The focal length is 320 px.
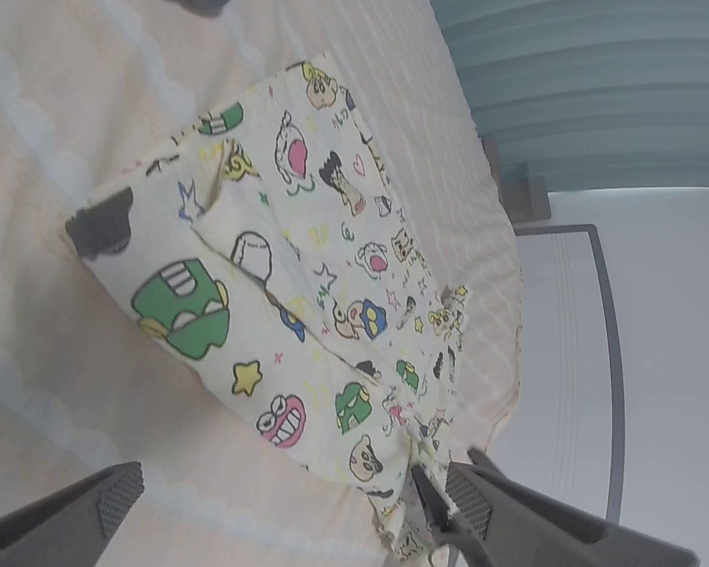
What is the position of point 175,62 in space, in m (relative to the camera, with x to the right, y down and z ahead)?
(-0.095, -0.128, 0.144)

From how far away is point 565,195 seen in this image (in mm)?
1563

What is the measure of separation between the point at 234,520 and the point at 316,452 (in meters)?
0.079

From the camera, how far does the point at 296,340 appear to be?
194 mm

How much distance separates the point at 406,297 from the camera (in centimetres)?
39.3

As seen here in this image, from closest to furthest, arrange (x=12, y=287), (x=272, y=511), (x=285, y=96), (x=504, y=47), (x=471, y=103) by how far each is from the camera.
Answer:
(x=12, y=287) → (x=272, y=511) → (x=285, y=96) → (x=504, y=47) → (x=471, y=103)

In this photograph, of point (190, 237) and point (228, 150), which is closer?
point (190, 237)

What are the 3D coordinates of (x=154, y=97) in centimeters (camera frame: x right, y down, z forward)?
(-9.9, -10.0, 13.5)

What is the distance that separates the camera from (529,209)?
1466mm

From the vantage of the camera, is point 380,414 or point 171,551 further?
point 380,414

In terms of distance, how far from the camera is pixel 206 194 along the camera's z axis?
0.141m

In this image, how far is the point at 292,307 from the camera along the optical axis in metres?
0.180

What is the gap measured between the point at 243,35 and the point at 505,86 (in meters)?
1.543

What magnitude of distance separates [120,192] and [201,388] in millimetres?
104

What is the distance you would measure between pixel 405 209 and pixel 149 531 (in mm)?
413

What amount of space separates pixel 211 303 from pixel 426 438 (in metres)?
0.420

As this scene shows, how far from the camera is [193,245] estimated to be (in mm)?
126

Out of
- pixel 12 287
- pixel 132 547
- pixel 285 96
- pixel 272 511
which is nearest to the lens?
pixel 12 287

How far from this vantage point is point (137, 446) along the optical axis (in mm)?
114

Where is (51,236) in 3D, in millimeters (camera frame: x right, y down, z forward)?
(-117, -21, 92)

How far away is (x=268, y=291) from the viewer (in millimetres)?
162

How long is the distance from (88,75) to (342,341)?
22.2 centimetres

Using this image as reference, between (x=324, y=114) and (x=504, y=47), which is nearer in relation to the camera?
(x=324, y=114)
